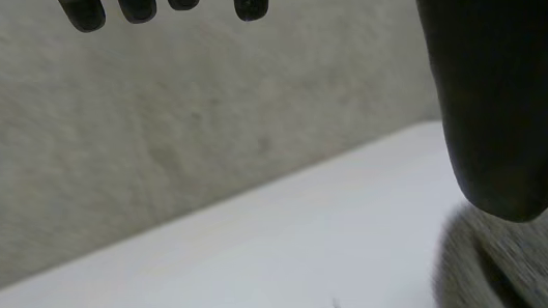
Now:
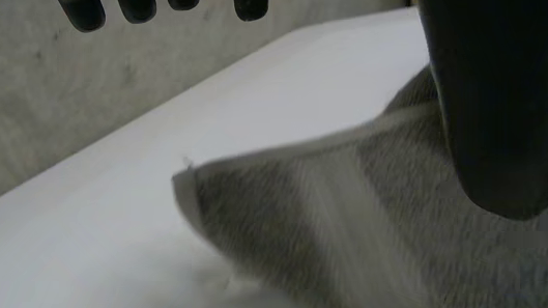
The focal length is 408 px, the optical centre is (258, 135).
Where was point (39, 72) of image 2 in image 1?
[194, 130]
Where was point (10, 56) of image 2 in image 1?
[175, 114]
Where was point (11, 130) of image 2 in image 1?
[161, 177]
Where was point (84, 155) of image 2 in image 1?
[214, 211]
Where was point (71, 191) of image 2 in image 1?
[206, 249]
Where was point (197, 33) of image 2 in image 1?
[331, 114]
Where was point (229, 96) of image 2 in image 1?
[359, 185]
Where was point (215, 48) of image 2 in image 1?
[346, 129]
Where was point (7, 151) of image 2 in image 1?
[153, 195]
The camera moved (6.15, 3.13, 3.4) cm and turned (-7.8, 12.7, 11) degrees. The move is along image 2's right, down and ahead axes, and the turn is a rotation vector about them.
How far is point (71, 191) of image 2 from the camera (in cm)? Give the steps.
In image 1: (206, 249)
Lens distortion: small
Without the rotation = (206, 249) rotated by (7.8, -12.7, -11) degrees = (132, 212)
Disparity in x = 132 - 71 = 61 px
Pixels from centre = 132 - 258 = -126 px
Depth = (focal length · move right - pixels from centre · move ahead) / disparity = (408 · 6.15 - (-126) · 3.4) / 61 = (2509.2 - (-428.4)) / 61 = 2937.6 / 61 = 48.2 cm
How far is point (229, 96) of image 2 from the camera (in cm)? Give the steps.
In image 1: (359, 185)
Lens distortion: small
Without the rotation = (359, 185) rotated by (7.8, -12.7, -11) degrees = (269, 118)
Disparity in x = 269 - 229 = 40 px
Pixels from centre = 269 - 258 = 11 px
Depth = (focal length · move right - pixels from centre · move ahead) / disparity = (408 · 6.15 - 11 · 3.4) / 40 = (2509.2 - 37.4) / 40 = 2471.8 / 40 = 61.8 cm
